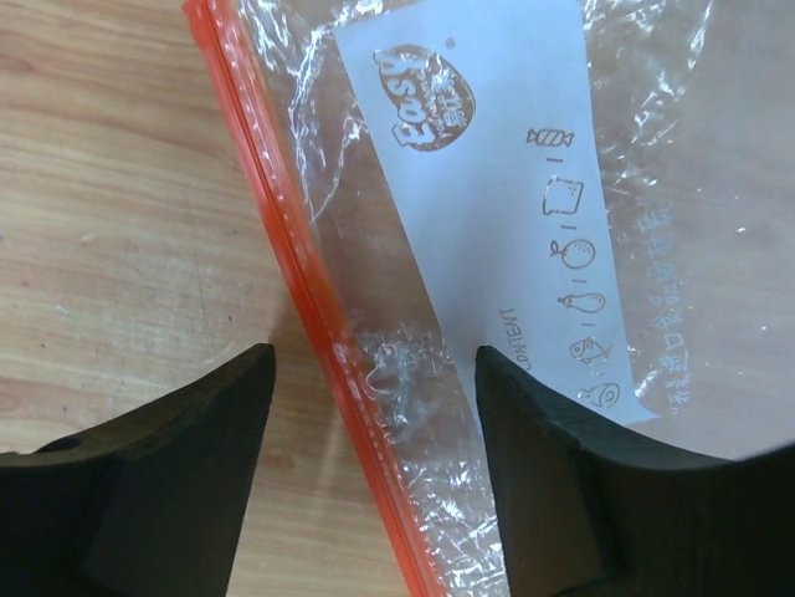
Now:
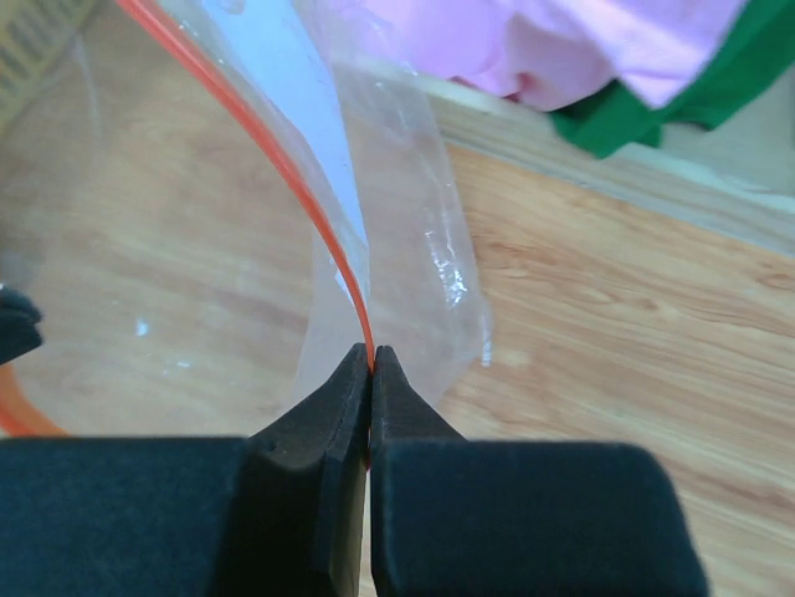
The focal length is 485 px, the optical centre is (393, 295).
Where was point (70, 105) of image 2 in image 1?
out of view
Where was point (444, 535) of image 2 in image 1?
on the gripper
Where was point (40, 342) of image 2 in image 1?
moved
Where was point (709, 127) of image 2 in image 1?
out of view
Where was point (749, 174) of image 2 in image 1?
out of view
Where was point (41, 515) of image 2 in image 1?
on the gripper
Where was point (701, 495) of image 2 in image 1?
out of view
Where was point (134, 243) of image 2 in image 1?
out of view
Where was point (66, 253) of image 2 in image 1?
out of view
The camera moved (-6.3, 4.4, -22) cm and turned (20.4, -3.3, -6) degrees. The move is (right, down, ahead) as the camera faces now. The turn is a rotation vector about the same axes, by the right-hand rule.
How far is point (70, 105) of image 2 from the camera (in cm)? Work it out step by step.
In image 1: out of view, so can't triangulate
Depth: about 38.8 cm
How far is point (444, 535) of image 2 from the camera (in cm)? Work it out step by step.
In image 1: it moves with the camera, so can't triangulate
Depth: about 3.0 cm
